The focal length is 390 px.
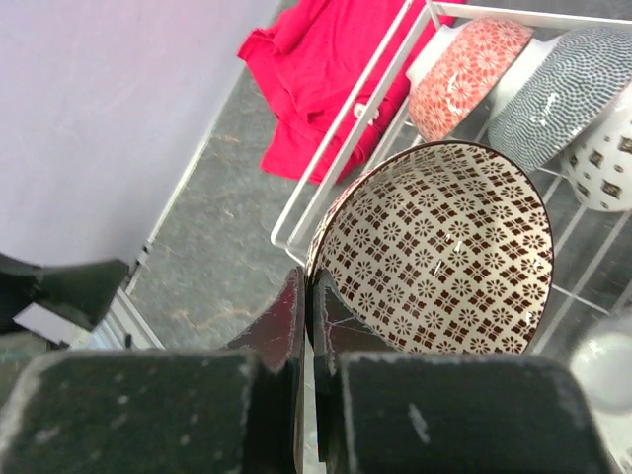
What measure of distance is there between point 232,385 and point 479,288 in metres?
0.18

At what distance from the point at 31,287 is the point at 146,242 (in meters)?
0.40

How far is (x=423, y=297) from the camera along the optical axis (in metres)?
0.19

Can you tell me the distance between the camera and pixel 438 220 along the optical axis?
19.2 centimetres

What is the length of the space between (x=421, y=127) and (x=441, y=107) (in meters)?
0.03

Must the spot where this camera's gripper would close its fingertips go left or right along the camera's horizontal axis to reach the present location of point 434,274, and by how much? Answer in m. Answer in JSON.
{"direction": "right", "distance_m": 0.062}

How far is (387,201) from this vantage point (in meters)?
0.18

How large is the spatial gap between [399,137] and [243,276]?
0.27m

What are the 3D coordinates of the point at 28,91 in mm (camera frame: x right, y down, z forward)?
(-381, -195, 506)

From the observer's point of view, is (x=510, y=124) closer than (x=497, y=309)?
No

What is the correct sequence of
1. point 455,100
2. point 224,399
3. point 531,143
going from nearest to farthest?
point 224,399 → point 531,143 → point 455,100

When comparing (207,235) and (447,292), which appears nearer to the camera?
(447,292)

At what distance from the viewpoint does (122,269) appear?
287 millimetres

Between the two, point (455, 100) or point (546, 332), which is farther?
point (546, 332)

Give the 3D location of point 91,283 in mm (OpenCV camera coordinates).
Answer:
(-171, 35, 292)

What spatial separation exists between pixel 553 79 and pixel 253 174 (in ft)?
1.32

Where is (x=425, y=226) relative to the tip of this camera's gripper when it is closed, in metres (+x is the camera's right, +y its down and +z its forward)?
(0.056, -0.023, 0.041)

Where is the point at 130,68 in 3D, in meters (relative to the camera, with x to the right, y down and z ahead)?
(-0.279, -0.256, 0.577)

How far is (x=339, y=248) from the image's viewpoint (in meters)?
0.17

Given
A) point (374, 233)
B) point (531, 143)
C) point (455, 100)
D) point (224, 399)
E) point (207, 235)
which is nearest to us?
point (224, 399)

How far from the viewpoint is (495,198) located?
0.587 feet

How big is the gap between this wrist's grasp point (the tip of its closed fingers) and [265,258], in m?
0.37

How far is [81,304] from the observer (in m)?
0.30

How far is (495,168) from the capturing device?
167mm

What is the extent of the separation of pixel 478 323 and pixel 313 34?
1.613ft

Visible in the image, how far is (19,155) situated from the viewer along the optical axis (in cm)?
53.3

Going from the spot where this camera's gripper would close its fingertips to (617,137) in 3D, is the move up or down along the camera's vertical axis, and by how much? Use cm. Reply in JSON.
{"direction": "up", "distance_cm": 7.7}
